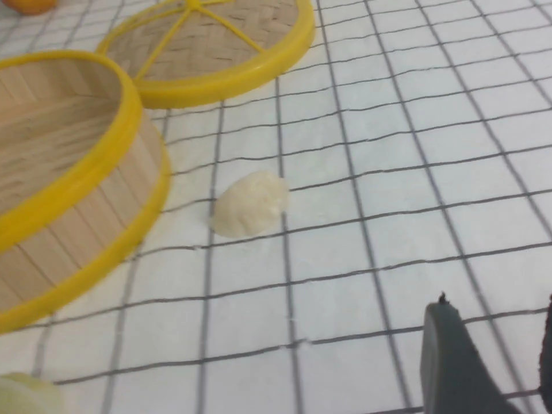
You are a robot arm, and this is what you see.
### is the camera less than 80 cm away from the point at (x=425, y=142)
Yes.

